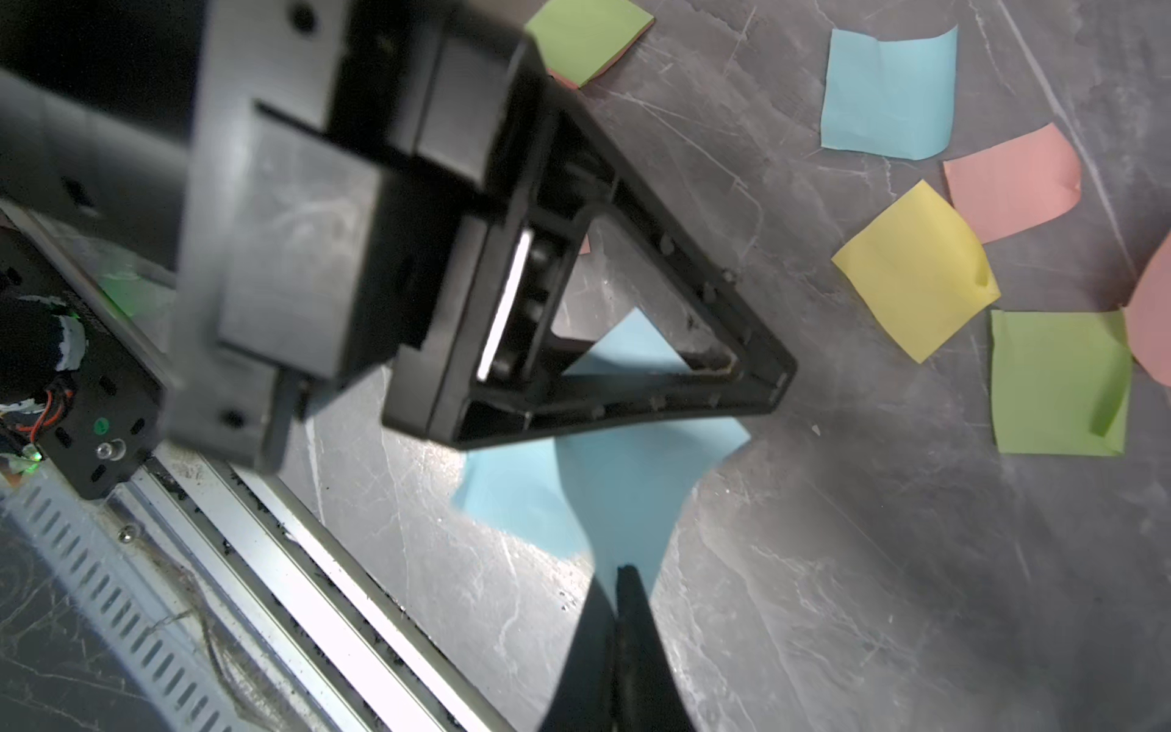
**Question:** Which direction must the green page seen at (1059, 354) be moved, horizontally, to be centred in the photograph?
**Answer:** left

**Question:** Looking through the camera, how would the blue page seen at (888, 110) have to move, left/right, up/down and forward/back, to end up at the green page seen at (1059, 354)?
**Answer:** right: 7.7 centimetres, then down: 14.0 centimetres, then back: 2.5 centimetres

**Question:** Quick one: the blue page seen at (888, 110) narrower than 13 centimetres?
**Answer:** yes

